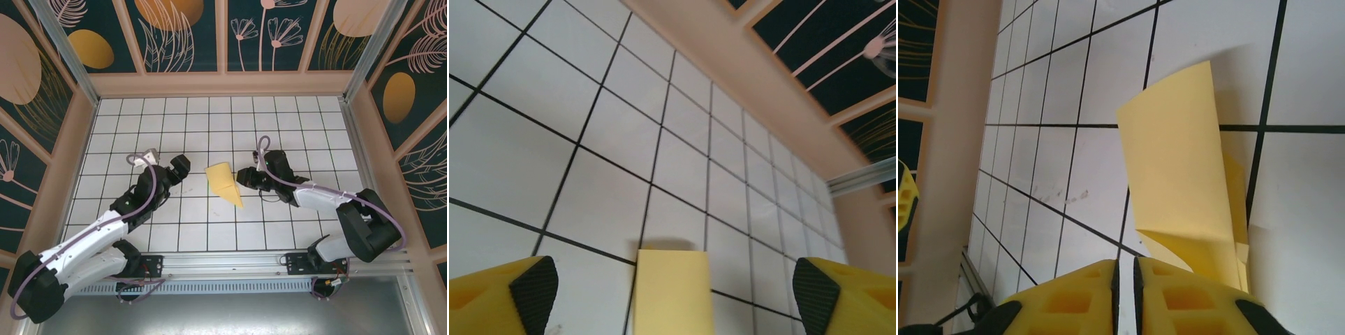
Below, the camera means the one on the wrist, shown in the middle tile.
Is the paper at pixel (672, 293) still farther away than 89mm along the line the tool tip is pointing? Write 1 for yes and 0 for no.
1
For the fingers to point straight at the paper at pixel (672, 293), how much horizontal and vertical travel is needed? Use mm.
left 1, down 167
